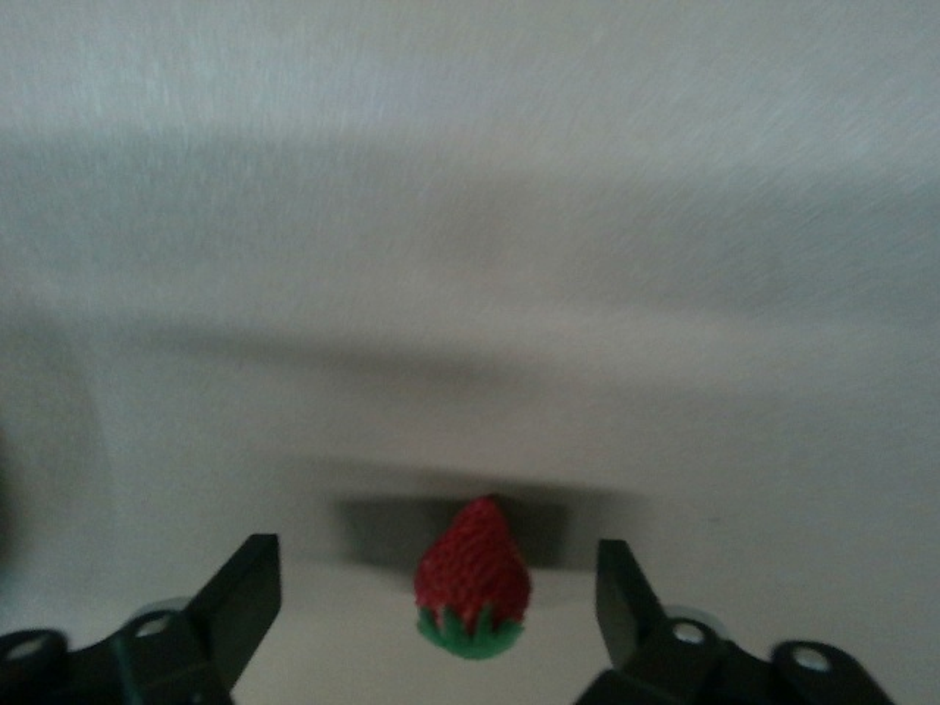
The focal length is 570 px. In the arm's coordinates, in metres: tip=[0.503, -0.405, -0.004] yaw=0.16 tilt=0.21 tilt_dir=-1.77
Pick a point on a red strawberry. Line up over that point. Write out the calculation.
Red strawberry: at (472, 579)
Where the gripper would land: (438, 574)
Gap right in the image ≈ 0.012 m
Gap up in the image ≈ 0.016 m
Image right, in the arm's axes = (cos(yaw), sin(yaw)) = (cos(0.16), sin(0.16)) = (0.987, 0.159)
Image up, in the arm's axes = (-sin(yaw), cos(yaw)) = (-0.159, 0.987)
Move = gap right × image right + gap up × image up = 0.012 × (0.987, 0.159) + 0.016 × (-0.159, 0.987) = (0.009, 0.018) m
New position = tip + move = (0.503, -0.405) + (0.009, 0.018) = (0.512, -0.387) m
Length of the move = √(0.009² + 0.018²) = 0.02012 m
Lined up before moving (within 0.02 m)? 0.02012 ≥ 0.02, so no
